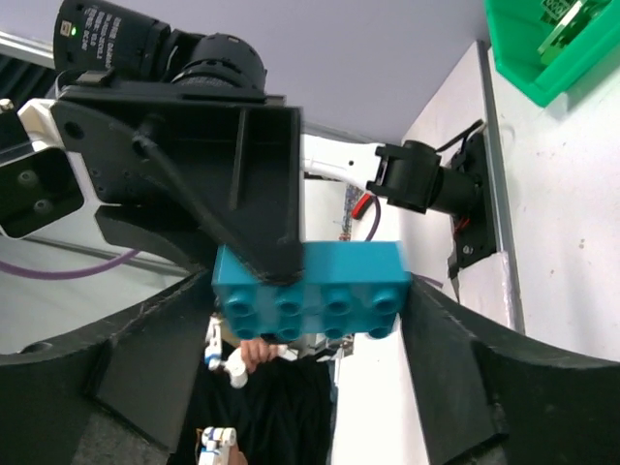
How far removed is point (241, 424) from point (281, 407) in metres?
0.10

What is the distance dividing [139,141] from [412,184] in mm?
387

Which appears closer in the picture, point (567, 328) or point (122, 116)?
point (122, 116)

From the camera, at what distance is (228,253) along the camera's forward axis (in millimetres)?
129

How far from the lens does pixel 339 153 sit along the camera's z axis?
0.51 m

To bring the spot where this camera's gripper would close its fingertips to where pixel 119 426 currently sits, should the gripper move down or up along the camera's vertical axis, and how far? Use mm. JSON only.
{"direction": "down", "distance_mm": 27}

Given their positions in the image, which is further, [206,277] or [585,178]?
[585,178]

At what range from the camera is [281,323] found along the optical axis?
0.441 feet

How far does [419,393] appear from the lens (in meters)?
0.13

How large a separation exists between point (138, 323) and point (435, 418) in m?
0.09

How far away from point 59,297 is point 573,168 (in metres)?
2.66

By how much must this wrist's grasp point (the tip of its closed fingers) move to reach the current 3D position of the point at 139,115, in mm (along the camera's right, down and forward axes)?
(-68, -66, 6)

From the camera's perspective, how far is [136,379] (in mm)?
94

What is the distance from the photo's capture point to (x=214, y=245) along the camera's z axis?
177mm

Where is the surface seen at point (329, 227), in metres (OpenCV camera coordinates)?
(0.076, -0.020, 2.322)

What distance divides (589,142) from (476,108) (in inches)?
9.54

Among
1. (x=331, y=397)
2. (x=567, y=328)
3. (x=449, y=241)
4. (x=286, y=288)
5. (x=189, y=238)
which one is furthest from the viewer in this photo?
(x=331, y=397)

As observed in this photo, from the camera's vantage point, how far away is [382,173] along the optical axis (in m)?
0.49

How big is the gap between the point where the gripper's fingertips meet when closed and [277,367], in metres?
0.95

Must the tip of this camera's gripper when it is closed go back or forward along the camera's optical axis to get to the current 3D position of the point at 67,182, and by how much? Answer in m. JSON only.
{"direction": "forward", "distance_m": 0.052}

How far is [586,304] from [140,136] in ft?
1.22

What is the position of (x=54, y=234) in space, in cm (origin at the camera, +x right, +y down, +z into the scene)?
(-166.4, 2.9, 238.4)

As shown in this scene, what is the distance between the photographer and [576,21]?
0.39 m

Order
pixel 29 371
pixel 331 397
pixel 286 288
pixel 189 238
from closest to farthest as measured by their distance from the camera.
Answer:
pixel 29 371 < pixel 286 288 < pixel 189 238 < pixel 331 397

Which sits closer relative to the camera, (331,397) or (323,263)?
(323,263)

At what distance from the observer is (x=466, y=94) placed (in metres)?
0.63

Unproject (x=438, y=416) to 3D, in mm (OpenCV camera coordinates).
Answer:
(35, 53, 109)
